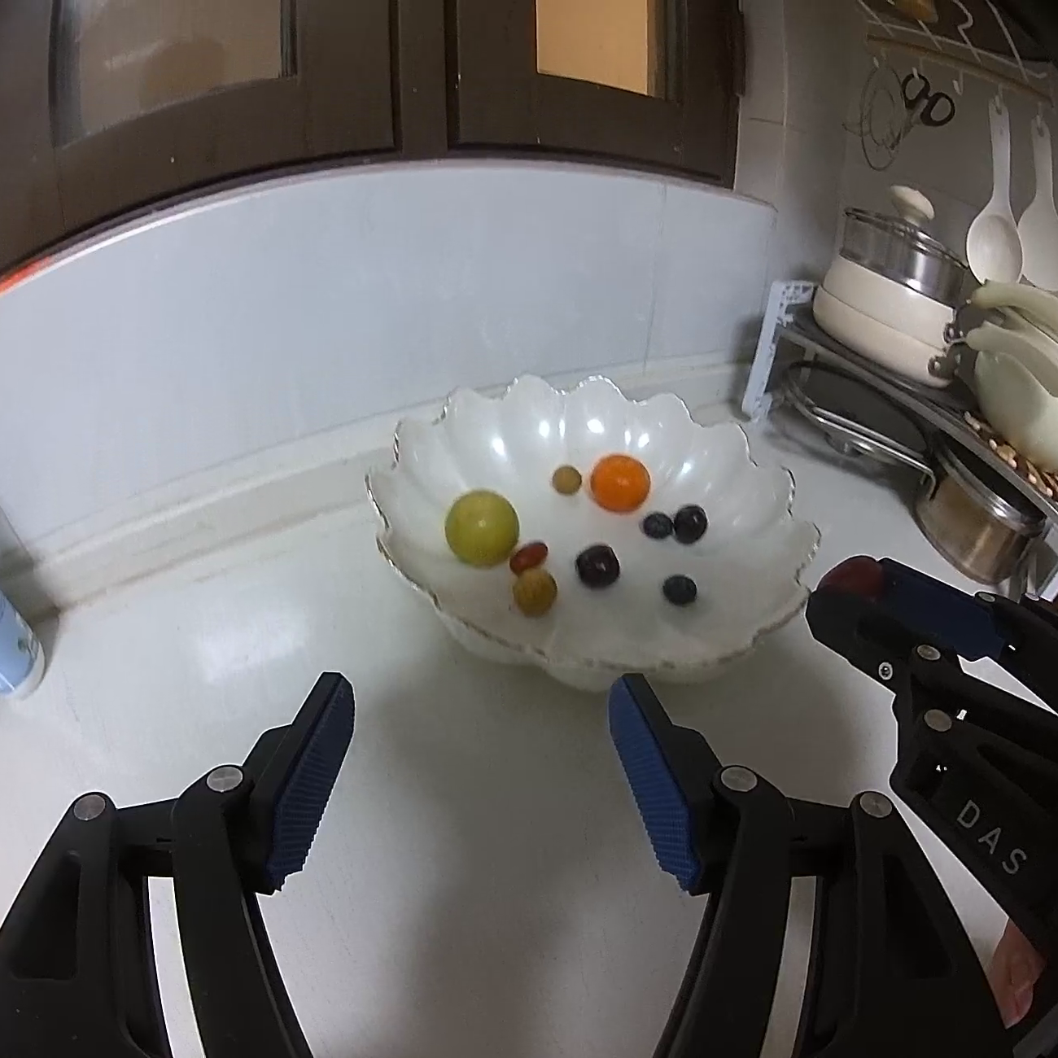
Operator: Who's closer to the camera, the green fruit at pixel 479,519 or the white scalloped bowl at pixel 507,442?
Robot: The green fruit.
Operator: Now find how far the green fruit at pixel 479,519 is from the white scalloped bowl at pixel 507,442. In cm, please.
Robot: Roughly 10.9 centimetres.
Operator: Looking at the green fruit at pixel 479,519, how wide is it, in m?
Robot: Roughly 0.046 metres.
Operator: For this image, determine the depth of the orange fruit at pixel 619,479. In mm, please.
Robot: Roughly 348 millimetres.
